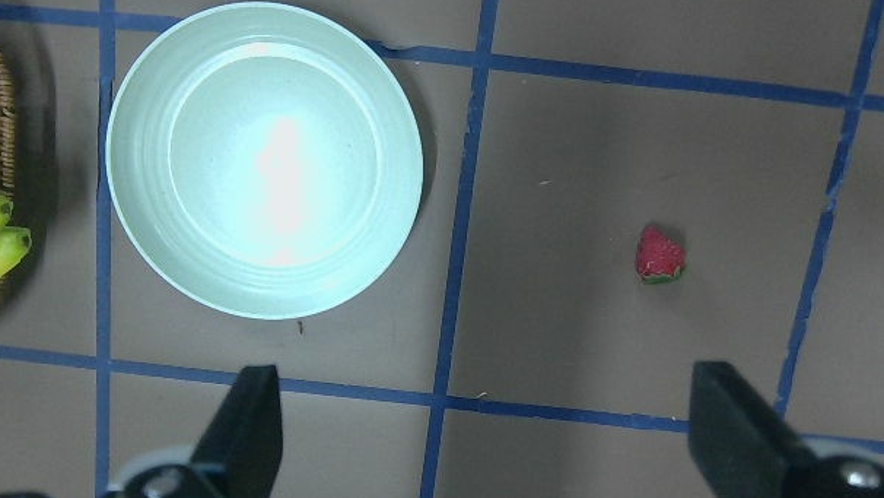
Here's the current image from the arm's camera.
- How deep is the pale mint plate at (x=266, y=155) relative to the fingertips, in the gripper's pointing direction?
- about 28.9 cm
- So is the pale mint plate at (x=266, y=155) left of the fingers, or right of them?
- left
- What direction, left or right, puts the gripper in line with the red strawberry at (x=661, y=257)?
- right
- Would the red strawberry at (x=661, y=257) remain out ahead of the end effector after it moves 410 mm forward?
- nope
